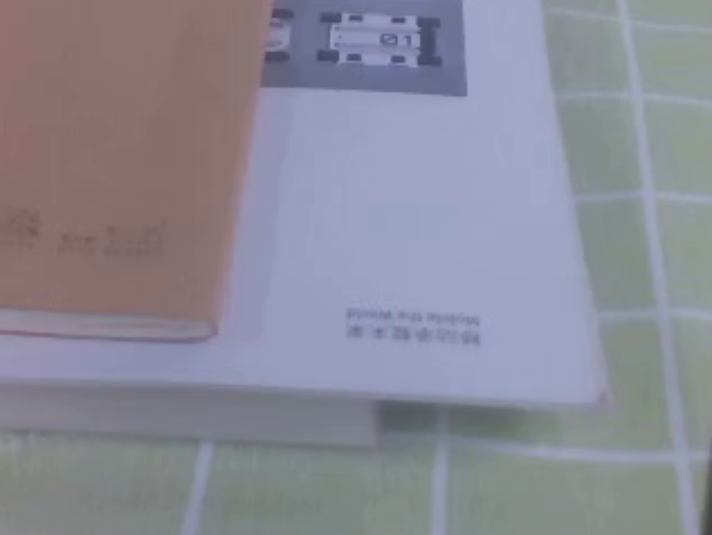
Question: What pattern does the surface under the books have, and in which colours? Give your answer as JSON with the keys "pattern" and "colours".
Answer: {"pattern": "grid of lines", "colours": ["green", "white"]}

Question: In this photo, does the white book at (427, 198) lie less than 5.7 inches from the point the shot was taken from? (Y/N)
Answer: N.

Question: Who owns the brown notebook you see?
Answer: I can't tell from the photo who owns it.

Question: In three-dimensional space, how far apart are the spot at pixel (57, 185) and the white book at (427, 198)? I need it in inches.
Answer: Approximately 3.2 inches.

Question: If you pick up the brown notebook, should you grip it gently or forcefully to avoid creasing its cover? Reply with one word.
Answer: Gently

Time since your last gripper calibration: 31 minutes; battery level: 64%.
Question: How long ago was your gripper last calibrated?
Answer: 31 minutes ago

